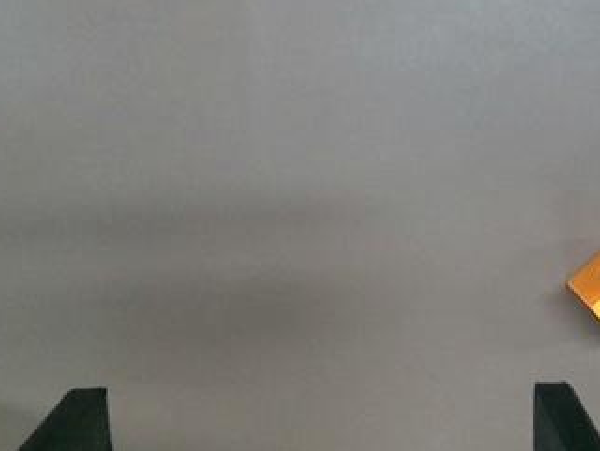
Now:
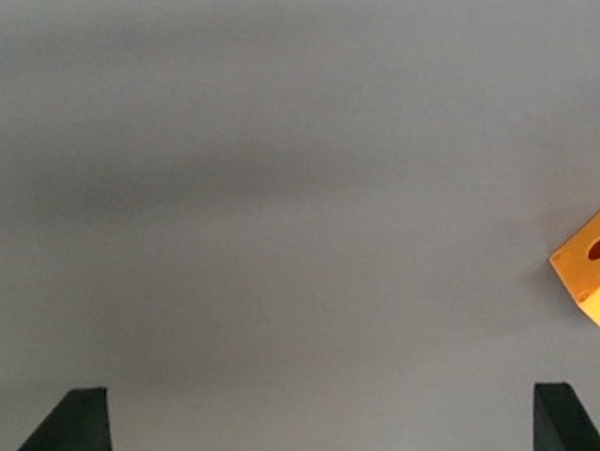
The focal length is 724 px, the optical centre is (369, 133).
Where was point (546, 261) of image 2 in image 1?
[565, 284]
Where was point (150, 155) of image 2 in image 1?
[241, 168]
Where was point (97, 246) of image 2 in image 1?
[189, 243]
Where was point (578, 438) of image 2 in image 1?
on the gripper
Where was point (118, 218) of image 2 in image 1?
[209, 220]
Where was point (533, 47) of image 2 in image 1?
[556, 99]
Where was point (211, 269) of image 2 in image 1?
[280, 270]
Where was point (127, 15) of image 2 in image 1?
[238, 54]
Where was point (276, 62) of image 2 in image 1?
[350, 98]
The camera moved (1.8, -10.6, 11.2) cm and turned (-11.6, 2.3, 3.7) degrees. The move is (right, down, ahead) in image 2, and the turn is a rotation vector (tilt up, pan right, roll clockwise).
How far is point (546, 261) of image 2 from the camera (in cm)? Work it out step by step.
Match in image 1: (565, 284)
Lens distortion: small
Without the rotation = (565, 284) rotated by (11.6, -2.3, -3.7) degrees = (535, 123)
Parallax in y = 123 − 261 = -138 px
Pixels from centre = 123 − 133 = -10 px
Depth = (focal length × move down − pixels from centre × move ahead) / parallax = (724 × (-10.6) − (-10) × 11.2) / (-138) = (-7674.4 − (-112)) / (-138) = -7562.4 / (-138) = 54.8 cm
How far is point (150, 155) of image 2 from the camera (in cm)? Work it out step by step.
Match in image 1: (241, 168)
Lens distortion: small
Without the rotation = (241, 168) rotated by (11.6, -2.3, -3.7) degrees = (207, 30)
Parallax in y = 30 − 155 = -125 px
Pixels from centre = 30 − 133 = -103 px
Depth = (focal length × move down − pixels from centre × move ahead) / parallax = (724 × (-10.6) − (-103) × 11.2) / (-125) = (-7674.4 − (-1153.6)) / (-125) = -6520.8 / (-125) = 52.2 cm
